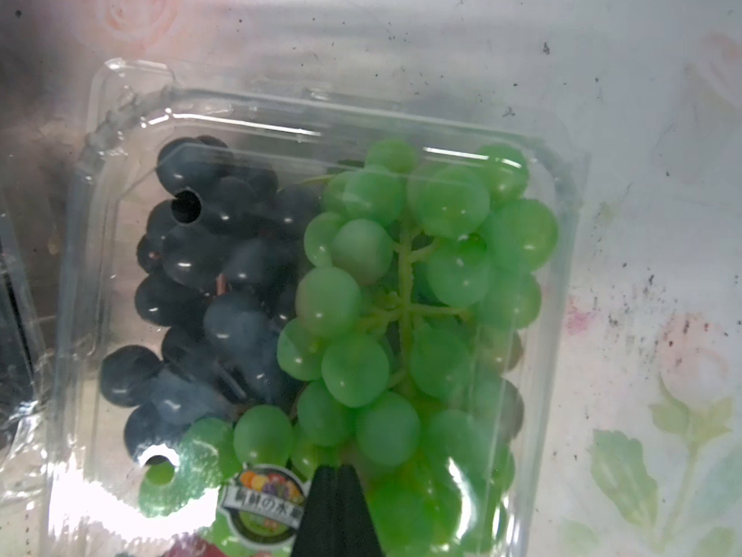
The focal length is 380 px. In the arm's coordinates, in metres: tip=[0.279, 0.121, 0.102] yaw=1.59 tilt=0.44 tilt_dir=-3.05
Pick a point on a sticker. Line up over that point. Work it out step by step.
Sticker: pixel (263, 499)
Where the gripper would land: (330, 454)
Gap right in the picture ≈ -0.017 m
Gap up in the picture ≈ -0.007 m
Picture right, in the arm's axes = (cos(yaw), sin(yaw)) = (cos(1.59), sin(1.59)) = (-0.019, 1.000)
Picture up, in the arm's axes = (-sin(yaw), cos(yaw)) = (-1.000, -0.019)
Move = gap right × picture right + gap up × picture up = -0.017 × (-0.019, 1.000) + (-0.007) × (-1.000, -0.019) = (0.007, -0.017) m
Goal = tip + move = (0.279, 0.121) + (0.007, -0.017) = (0.286, 0.104) m
Length of the move = √(0.007² + (-0.017)²) = 0.018 m
Lined up before moving (within 0.02 m)? 0.018 < 0.02, so yes
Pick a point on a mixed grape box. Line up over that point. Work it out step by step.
Mixed grape box: pixel (319, 257)
Where the gripper would land: (330, 454)
Gap right in the picture ≈ -0.004 m
Gap up in the picture ≈ 0.051 m
Picture right, in the arm's axes = (cos(yaw), sin(yaw)) = (cos(1.59), sin(1.59)) = (-0.019, 1.000)
Picture up, in the arm's axes = (-sin(yaw), cos(yaw)) = (-1.000, -0.019)
Move = gap right × picture right + gap up × picture up = -0.004 × (-0.019, 1.000) + 0.051 × (-1.000, -0.019) = (-0.051, -0.005) m
Goal = tip + move = (0.279, 0.121) + (-0.051, -0.005) = (0.228, 0.116) m
Length of the move = √((-0.051)² + (-0.005)²) = 0.051 m
Lined up before moving (within 0.02 m)? 0.051 ≥ 0.02, so no
